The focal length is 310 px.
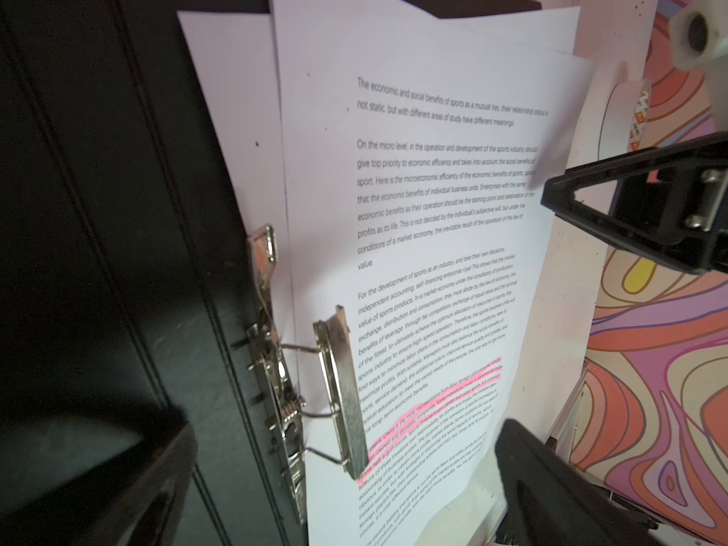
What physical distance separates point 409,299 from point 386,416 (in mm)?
64

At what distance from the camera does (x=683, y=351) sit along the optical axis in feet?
1.85

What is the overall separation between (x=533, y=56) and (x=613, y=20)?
0.19 m

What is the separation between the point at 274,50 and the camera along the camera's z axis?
0.09 metres

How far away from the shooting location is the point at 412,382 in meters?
0.19

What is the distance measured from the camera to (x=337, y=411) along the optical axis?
10.8cm

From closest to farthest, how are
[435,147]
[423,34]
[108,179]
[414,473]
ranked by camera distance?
[108,179], [423,34], [435,147], [414,473]

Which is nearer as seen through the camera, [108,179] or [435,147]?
[108,179]

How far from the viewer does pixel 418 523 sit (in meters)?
0.24

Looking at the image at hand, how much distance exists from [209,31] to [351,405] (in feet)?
0.38

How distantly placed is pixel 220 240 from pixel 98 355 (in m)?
0.04

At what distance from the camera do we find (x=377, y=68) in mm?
117

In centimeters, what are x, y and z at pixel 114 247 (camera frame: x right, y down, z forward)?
(-6.2, -0.6, 7.1)

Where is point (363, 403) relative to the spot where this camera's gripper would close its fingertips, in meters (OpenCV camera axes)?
(0.008, 0.012, 0.062)

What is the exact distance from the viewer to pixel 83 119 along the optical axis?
6.2cm

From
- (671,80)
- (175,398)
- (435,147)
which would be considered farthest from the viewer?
(671,80)

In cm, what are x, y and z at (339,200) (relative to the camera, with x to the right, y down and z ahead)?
(-1.0, -2.6, 11.8)

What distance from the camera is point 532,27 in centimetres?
19.1

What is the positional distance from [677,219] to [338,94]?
20.1 cm

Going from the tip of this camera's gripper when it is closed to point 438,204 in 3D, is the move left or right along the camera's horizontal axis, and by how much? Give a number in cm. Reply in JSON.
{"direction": "right", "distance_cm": 4.8}

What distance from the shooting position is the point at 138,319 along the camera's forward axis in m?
0.08

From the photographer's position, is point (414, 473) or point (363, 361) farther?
point (414, 473)

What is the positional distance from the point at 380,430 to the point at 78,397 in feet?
0.46

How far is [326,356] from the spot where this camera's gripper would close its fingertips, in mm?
25

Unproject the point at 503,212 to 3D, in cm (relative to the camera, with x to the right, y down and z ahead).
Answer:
(9.6, -4.0, 22.0)

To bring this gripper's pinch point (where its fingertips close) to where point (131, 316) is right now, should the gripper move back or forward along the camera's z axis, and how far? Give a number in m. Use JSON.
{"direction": "back", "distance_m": 0.017}
